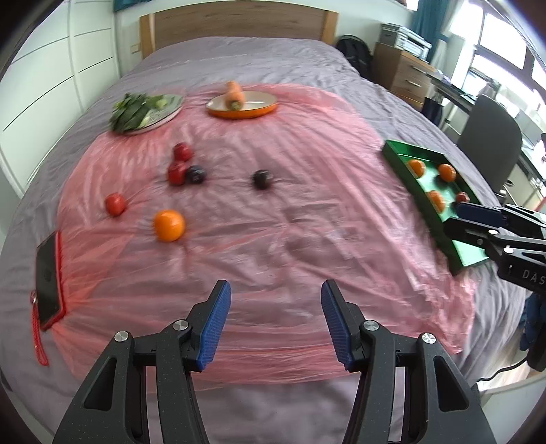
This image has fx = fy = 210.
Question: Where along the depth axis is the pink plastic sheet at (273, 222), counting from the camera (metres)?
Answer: approx. 0.248 metres

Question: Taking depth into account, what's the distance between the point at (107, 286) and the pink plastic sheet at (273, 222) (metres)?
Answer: approx. 0.217 metres

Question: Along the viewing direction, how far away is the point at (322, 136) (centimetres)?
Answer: approx. 36.1 centimetres

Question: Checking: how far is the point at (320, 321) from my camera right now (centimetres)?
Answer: approx. 18.4 centimetres

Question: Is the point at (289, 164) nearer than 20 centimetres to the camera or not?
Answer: no

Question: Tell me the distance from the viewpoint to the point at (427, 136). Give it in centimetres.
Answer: approx. 50.2 centimetres

